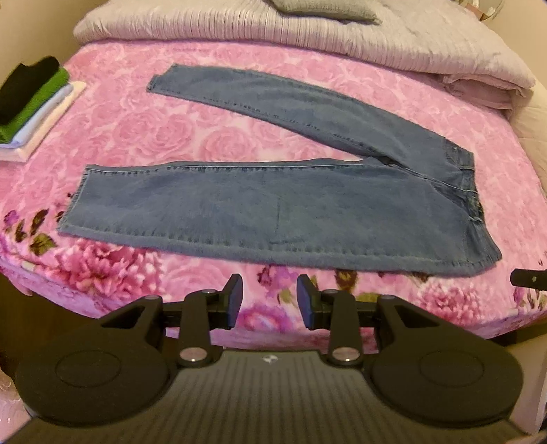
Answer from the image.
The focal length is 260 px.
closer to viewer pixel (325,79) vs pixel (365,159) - pixel (365,159)
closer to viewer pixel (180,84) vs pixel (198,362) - pixel (198,362)
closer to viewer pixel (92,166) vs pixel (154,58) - pixel (92,166)
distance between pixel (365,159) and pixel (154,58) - 697 mm
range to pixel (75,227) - 406 mm
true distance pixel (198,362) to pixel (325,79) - 767 mm
